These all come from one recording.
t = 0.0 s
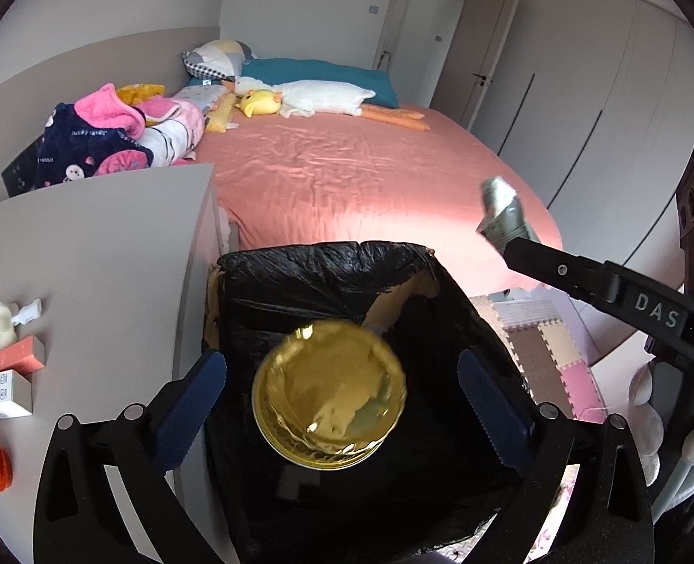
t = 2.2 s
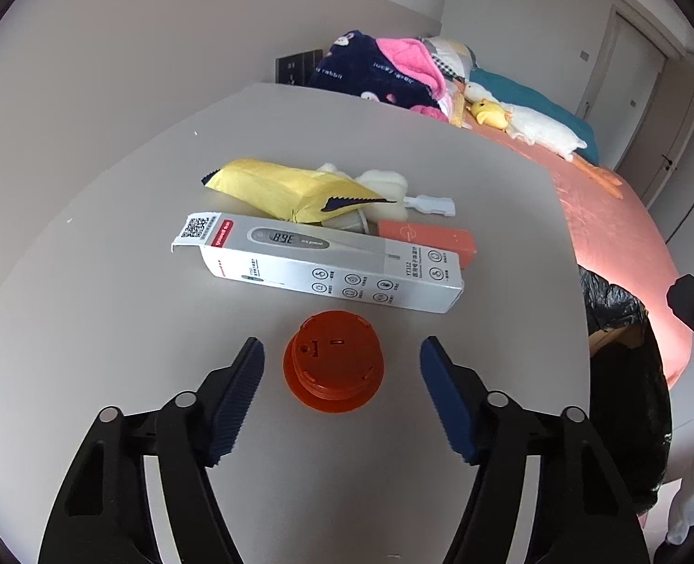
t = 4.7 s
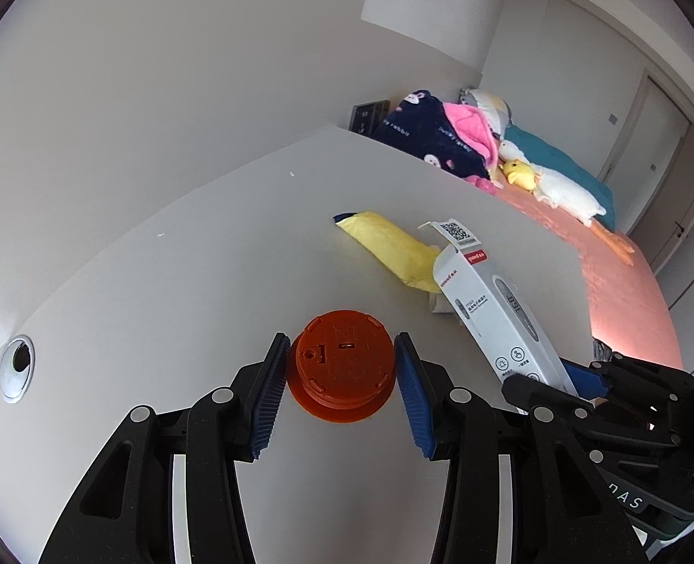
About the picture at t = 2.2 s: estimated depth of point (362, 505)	0.10 meters.
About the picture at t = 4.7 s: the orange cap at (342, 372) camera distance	0.09 meters.
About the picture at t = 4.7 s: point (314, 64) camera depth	0.32 meters.
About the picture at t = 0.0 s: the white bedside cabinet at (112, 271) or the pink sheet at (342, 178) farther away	The pink sheet.
